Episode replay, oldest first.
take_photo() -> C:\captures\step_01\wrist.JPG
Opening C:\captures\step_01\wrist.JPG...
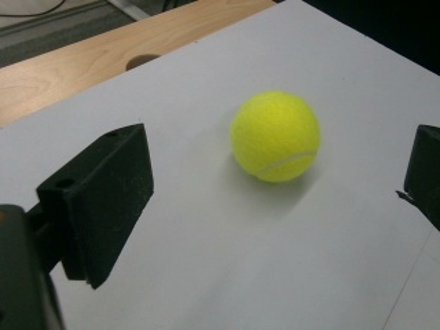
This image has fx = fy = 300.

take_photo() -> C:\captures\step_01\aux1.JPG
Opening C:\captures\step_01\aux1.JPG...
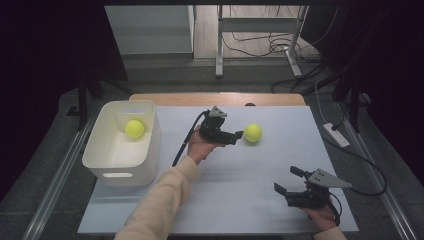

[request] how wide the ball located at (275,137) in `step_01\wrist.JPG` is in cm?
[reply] About 6.2 centimetres
